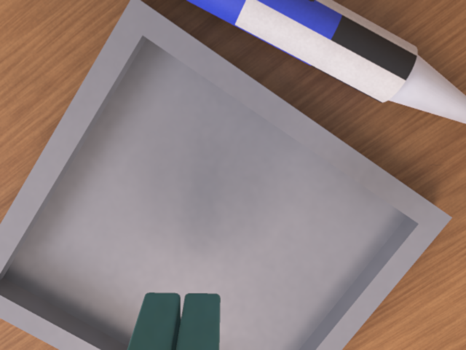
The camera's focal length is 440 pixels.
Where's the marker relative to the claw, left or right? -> Right.
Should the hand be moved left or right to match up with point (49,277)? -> Left.
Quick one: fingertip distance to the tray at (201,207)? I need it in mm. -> 40 mm.
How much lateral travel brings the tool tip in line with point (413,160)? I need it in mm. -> 72 mm to the right.
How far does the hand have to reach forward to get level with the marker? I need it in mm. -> 22 mm.
